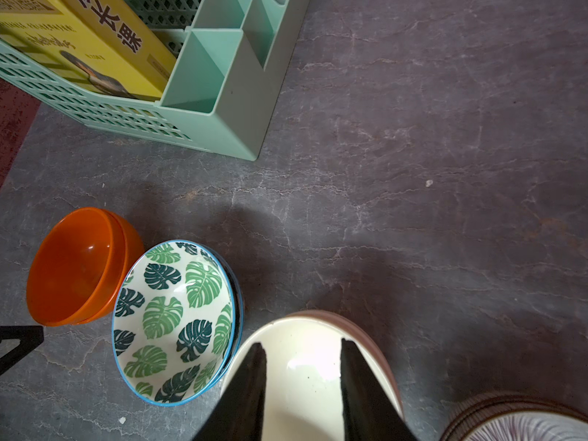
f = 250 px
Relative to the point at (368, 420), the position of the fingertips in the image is higher.
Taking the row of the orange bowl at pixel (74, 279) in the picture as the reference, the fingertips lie below it.
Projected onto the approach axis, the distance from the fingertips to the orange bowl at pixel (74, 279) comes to 15.6 centimetres.
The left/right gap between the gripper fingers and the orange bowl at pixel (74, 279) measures 25.6 centimetres to the left.
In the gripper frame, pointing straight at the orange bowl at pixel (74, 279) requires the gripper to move down.
